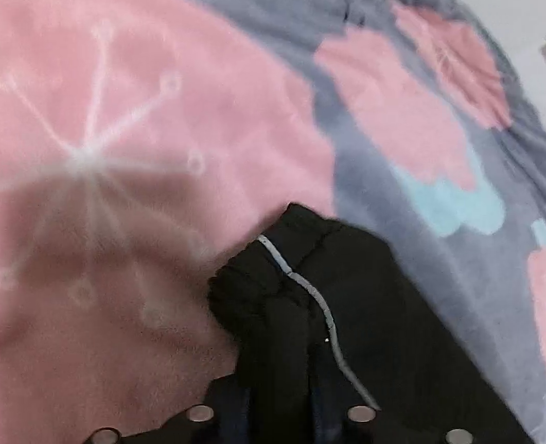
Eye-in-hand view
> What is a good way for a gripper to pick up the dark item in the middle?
Gently pinch a raised fold and lift.
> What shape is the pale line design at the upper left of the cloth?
It is a starburst, with thin lines spreading from a centre and small rings at the ends of some of them.
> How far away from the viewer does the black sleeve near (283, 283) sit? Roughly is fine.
Roughly 12 cm.
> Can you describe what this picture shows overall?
A folded or bunched piece of black fabric with a thin grey line along it lies on a soft cloth patterned in pink, grey-blue and light teal. A dark edge with several round metallic-looking parts shows along the bottom of the view.
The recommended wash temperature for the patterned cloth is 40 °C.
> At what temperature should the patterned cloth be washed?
40 °C
